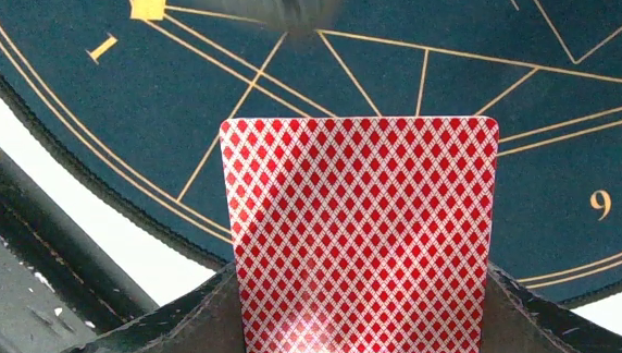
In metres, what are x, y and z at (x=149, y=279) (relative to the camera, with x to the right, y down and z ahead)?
(-0.090, 0.058, 0.271)

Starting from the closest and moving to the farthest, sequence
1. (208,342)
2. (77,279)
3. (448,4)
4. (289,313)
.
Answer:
1. (208,342)
2. (289,313)
3. (448,4)
4. (77,279)

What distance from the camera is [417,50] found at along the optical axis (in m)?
0.246

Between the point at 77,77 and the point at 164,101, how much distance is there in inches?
1.76

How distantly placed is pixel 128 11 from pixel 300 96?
3.73 inches

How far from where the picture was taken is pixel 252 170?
4.36 inches

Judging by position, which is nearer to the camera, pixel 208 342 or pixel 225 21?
pixel 208 342

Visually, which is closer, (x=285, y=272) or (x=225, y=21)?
(x=285, y=272)

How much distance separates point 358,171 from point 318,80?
0.151 meters

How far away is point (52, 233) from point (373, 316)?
0.746ft

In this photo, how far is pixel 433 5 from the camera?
244mm

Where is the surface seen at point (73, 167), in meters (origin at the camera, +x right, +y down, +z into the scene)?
(-0.123, -0.004, 0.259)

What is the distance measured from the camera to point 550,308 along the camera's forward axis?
0.293ft

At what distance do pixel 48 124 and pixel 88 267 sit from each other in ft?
0.268

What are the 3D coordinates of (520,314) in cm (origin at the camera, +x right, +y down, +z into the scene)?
(4.1, 2.7, 8.7)

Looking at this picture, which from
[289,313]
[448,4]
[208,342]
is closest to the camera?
[208,342]

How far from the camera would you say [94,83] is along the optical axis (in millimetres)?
256

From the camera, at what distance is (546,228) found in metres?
0.252

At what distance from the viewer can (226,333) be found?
0.108 metres

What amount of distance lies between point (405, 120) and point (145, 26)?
0.191 meters

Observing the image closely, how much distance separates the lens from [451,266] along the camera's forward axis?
0.364 feet

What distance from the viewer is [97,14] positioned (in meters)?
0.252
